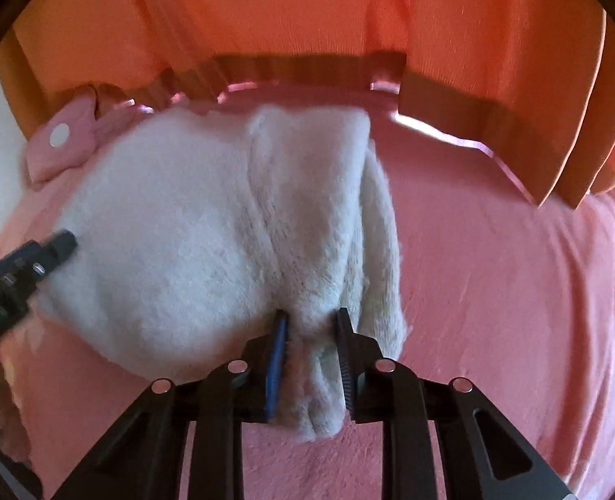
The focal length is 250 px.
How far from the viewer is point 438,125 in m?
0.259

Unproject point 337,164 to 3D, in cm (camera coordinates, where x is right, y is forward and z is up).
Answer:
(1.7, 13.8, 4.8)

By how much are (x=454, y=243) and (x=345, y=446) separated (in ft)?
0.555

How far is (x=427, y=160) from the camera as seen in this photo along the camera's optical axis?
0.790ft

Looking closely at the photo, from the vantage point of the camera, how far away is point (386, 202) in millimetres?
151

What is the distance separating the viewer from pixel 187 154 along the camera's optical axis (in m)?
0.154

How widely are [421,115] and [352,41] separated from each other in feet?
0.416

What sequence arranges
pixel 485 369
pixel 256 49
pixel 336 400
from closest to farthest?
pixel 336 400 < pixel 485 369 < pixel 256 49

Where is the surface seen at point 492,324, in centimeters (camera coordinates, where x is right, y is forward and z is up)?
(13.6, 14.6, -5.4)

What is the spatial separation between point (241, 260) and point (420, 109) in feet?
0.922

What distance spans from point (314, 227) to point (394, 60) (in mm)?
286

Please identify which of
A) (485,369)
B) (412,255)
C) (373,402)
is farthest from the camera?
(412,255)

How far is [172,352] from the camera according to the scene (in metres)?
0.103

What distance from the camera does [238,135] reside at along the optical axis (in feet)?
0.538

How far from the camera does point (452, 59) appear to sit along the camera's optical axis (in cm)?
17.8

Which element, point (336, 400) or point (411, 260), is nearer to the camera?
point (336, 400)

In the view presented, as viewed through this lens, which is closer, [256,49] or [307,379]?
[307,379]

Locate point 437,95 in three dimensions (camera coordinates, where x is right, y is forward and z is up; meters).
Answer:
(0.148, 0.226, 0.179)

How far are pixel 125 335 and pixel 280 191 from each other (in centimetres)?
11.4

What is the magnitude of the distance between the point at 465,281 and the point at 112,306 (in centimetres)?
23.1

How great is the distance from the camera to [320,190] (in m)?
0.131

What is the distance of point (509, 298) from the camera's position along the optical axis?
155mm

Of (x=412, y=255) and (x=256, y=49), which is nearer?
(x=412, y=255)
